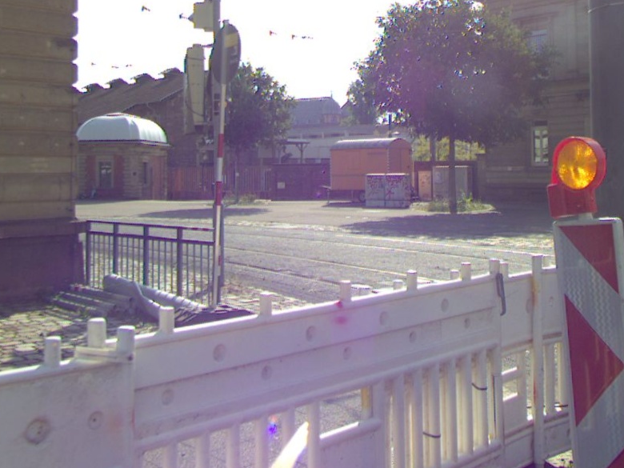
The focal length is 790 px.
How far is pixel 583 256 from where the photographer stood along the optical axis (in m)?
16.0

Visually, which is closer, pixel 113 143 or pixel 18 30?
pixel 18 30

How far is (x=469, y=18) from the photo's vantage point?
30.4 metres

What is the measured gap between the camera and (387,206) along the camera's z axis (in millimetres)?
35144

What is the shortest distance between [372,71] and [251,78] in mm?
10904

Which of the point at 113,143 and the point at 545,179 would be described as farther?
the point at 113,143

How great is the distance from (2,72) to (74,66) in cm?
95

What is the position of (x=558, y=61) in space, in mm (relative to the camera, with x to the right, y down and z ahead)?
(10196, -6868, 32139)

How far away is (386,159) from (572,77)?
30.1 feet

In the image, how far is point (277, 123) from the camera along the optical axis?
3781 centimetres

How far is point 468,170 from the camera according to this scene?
1519 inches

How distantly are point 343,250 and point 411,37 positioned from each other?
14.5 metres

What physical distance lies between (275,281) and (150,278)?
3.84 meters

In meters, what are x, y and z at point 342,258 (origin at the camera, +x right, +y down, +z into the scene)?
(0.64, 0.46, 16.28)

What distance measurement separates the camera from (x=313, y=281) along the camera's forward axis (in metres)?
12.9

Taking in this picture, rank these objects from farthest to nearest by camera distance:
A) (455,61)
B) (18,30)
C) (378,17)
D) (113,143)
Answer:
1. (113,143)
2. (378,17)
3. (455,61)
4. (18,30)

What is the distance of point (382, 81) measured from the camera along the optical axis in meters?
30.3

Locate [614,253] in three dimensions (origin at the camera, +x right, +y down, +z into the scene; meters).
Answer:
(6.25, 0.37, 16.45)

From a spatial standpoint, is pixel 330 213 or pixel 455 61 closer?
pixel 455 61

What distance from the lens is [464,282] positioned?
12346 mm

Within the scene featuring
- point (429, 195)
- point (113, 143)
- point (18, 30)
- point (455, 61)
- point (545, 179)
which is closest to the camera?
point (18, 30)

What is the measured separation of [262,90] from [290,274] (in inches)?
998

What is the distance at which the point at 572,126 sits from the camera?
34.4 m
